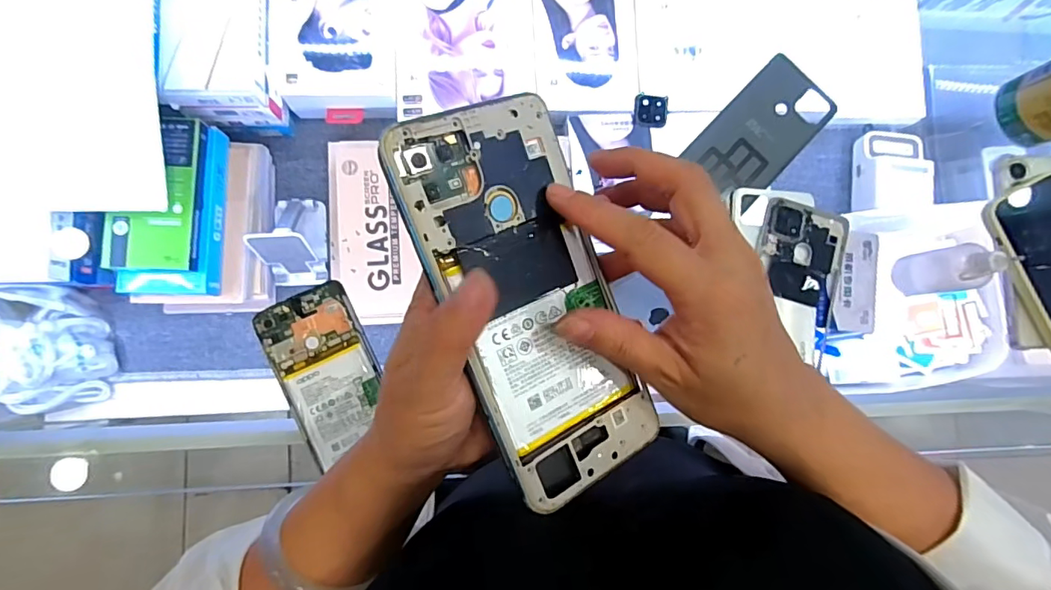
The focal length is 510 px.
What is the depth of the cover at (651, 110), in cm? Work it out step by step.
Edge pixels: (633, 111), (668, 111)
Real size parallel to the image plane ≈ 3.0 cm
Apparent size = 668 - 633 = 35 px
Depth = focal length × real size / apparent size = 510 × 3.0 / 35 = 43.7 cm
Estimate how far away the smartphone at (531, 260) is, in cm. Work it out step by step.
Edge pixels: (452, 109), (587, 490)
Real size parallel to the image plane ≈ 16.7 cm
Apparent size = √((587 - 452)² + (490 - 109)²) = 404 px
Depth = focal length × real size / apparent size = 510 × 16.7 / 404 = 21.1 cm
